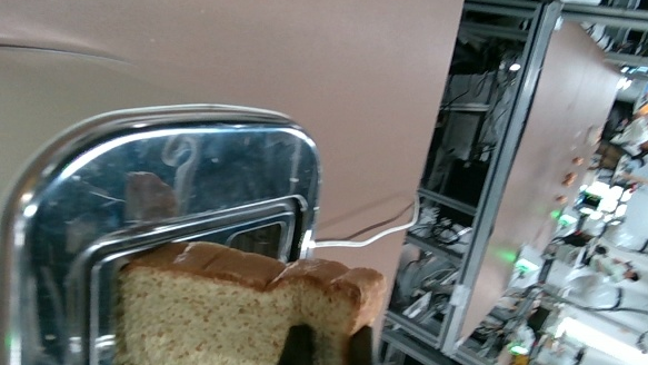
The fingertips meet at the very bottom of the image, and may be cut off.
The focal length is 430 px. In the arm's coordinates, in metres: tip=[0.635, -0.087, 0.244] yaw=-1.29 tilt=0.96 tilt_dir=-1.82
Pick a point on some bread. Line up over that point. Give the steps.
Bread: pixel (223, 341)
Going straight down, the gripper lands at: (65, 170)
Error right in the image ≈ -0.025 m (measured parallel to the ground, though from here the point appears right of the landing spot)
Error up in the image ≈ 0.007 m (measured parallel to the ground, though from here the point appears below the landing spot)
Image right, in the arm's axes = (cos(yaw), sin(yaw)) = (cos(-1.29), sin(-1.29)) = (0.277, -0.961)
Image up, in the arm's axes = (-sin(yaw), cos(yaw)) = (0.961, 0.277)
Move = error right × image right + error up × image up = -0.025 × (0.277, -0.961) + 0.007 × (0.961, 0.277) = (0.000, 0.026) m
New position = tip + move = (0.635, -0.087) + (0.000, 0.026) = (0.635, -0.061) m
Length of the move = √(0.000² + 0.026²) = 0.026 m
Already lined up (within 0.02 m)? 0.026 ≥ 0.02, so no
